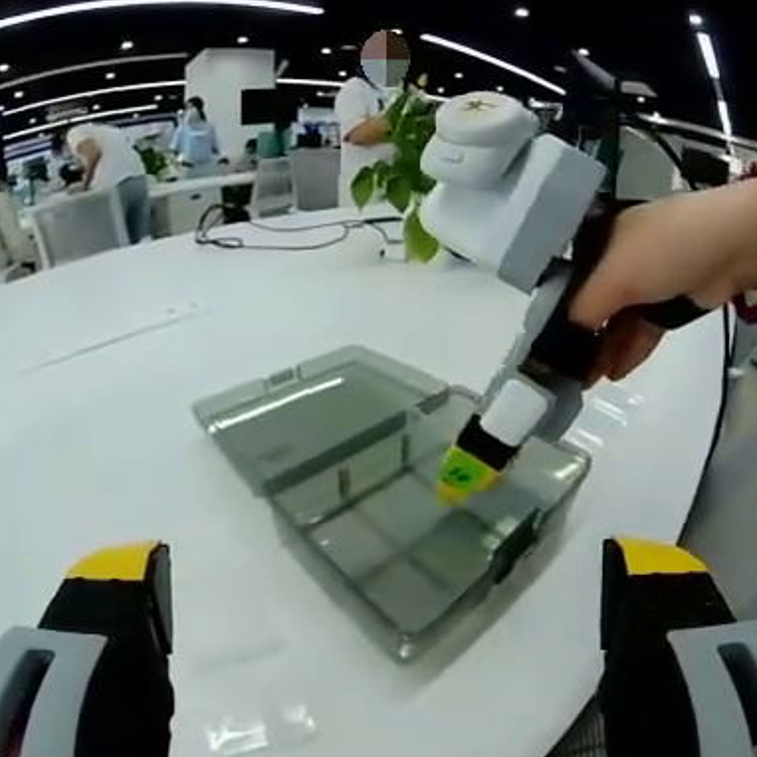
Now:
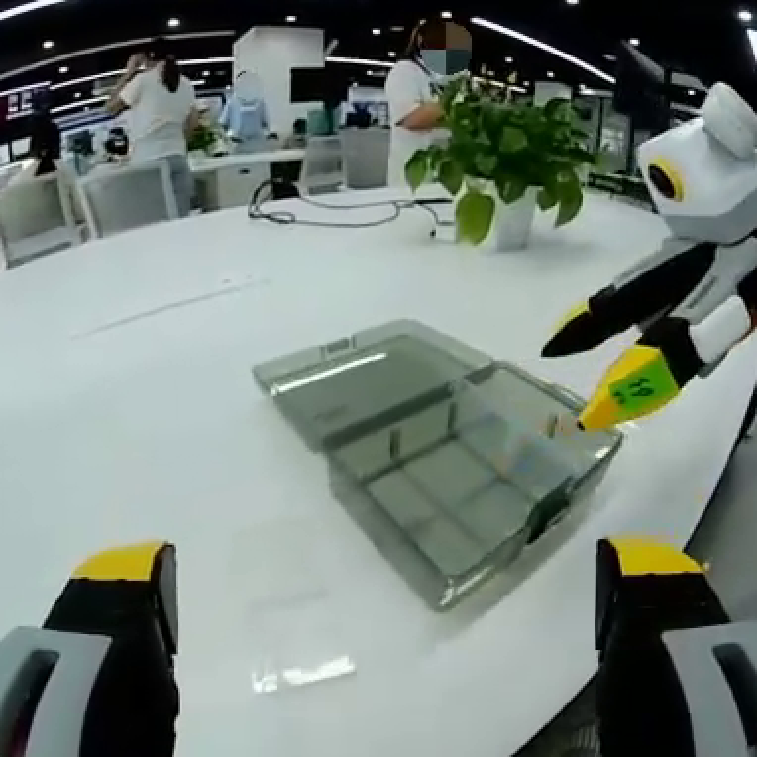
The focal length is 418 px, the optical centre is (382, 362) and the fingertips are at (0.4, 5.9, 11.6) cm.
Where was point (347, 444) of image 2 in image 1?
[293, 487]
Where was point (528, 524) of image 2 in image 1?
[493, 564]
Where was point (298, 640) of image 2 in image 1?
[255, 697]
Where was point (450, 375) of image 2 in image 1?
[402, 404]
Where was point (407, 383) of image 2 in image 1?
[356, 416]
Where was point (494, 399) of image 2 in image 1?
[448, 427]
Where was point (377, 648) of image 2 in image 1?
[338, 706]
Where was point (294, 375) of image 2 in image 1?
[236, 410]
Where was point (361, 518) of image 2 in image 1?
[312, 567]
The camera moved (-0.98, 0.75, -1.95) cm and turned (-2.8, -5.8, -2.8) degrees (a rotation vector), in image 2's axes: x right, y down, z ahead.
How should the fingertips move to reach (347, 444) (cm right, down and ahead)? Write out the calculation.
Same point in image 1: (293, 487)
Lens distortion: too large to triangulate
Depth by eye: about 25.3 cm
Right of the camera: about -2.2 cm
Down from the camera: about 5.1 cm
Offset = (right, down, depth) - fingertips = (-2.2, 5.1, 25.3) - (0.4, 5.9, 11.6) = (-2.6, -0.8, 13.7) cm
Between the fingers? no
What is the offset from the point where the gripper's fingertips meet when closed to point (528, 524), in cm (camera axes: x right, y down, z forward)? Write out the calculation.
Same point in image 1: (493, 564)
Lens distortion: too large to triangulate
Depth by eye: about 18.8 cm
Right of the camera: about 7.2 cm
Down from the camera: about 8.1 cm
Offset = (right, down, depth) - fingertips = (7.2, 8.1, 18.8) - (0.4, 5.9, 11.6) = (6.8, 2.2, 7.2) cm
Between the fingers? no
